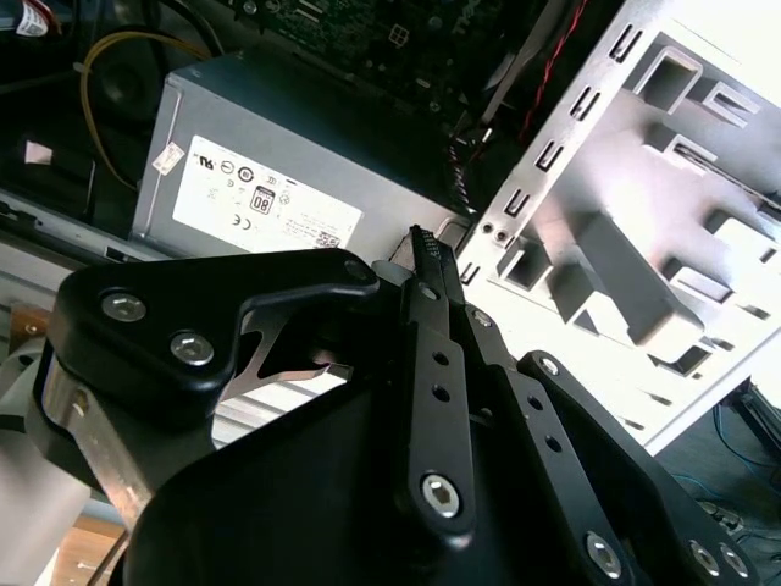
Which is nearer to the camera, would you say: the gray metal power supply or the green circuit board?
the gray metal power supply
